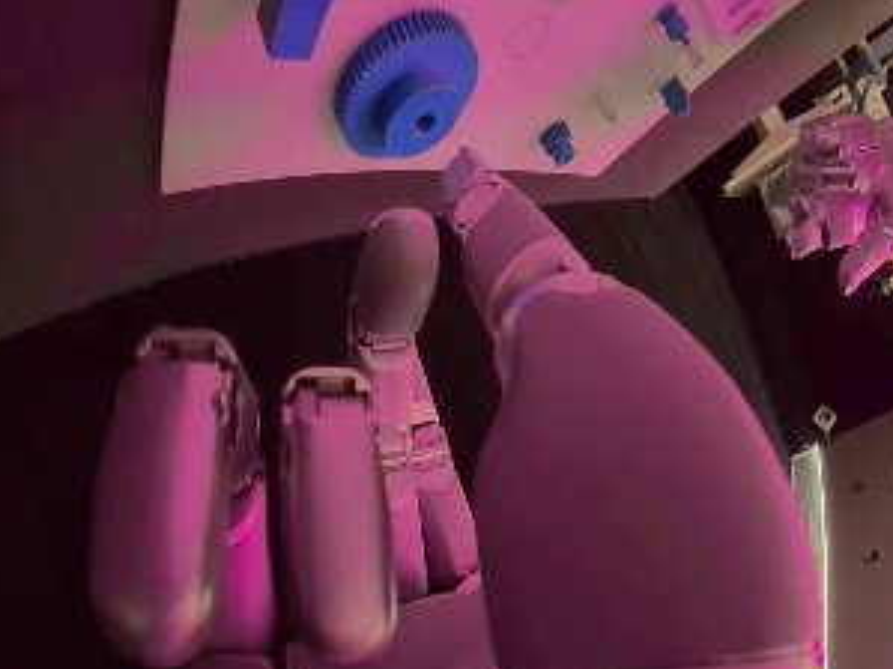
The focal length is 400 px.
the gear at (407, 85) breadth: 5.8 centimetres
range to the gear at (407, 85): 13.4 centimetres
